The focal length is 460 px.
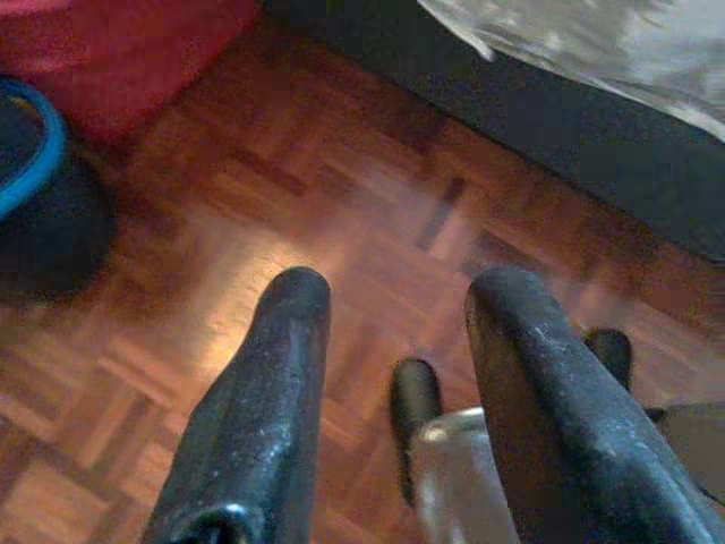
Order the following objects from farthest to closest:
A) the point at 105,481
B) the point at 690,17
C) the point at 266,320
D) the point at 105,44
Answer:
the point at 105,481
the point at 105,44
the point at 690,17
the point at 266,320

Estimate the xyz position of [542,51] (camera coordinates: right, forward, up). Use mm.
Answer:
(157, 398, 194)

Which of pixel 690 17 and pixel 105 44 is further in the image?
pixel 105 44

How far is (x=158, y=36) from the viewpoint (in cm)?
56.5

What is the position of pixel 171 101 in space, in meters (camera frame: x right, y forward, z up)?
(-0.289, 0.675, 0.254)

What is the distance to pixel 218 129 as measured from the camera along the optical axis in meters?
0.671

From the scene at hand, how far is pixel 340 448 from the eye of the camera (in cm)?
62.5

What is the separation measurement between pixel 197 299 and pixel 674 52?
0.599m

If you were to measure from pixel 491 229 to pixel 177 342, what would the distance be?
1.564 feet

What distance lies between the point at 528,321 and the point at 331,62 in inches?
27.19

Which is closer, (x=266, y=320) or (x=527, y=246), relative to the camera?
(x=266, y=320)

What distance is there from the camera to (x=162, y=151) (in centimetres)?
66.8

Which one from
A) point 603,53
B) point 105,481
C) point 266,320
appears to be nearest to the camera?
point 266,320

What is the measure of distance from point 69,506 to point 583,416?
771 millimetres

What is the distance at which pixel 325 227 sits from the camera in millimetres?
657

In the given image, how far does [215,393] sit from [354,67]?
698mm

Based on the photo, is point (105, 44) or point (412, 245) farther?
point (412, 245)

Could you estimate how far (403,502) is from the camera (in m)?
0.617

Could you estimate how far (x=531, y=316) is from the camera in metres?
0.076

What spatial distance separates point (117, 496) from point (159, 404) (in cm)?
13.6

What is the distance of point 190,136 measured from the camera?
2.199 ft

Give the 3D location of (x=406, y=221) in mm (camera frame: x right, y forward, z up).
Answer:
(60, 658, 72)

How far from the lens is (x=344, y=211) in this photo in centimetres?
66.0
